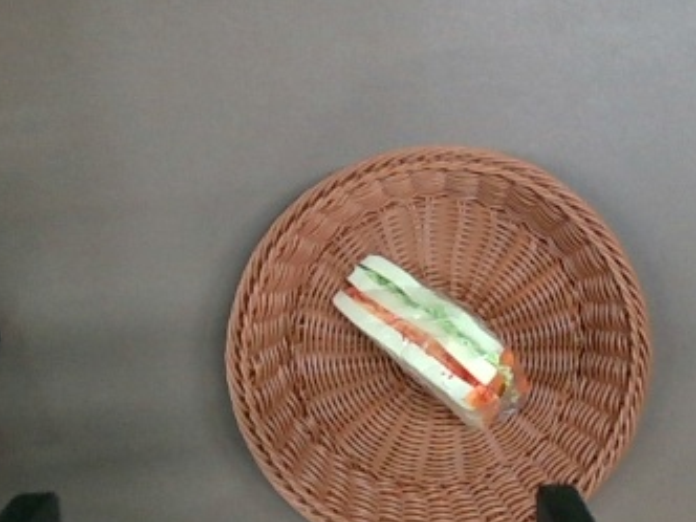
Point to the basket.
[342, 445]
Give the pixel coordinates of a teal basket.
no teal basket visible
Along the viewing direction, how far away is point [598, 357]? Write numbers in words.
fifty-nine centimetres
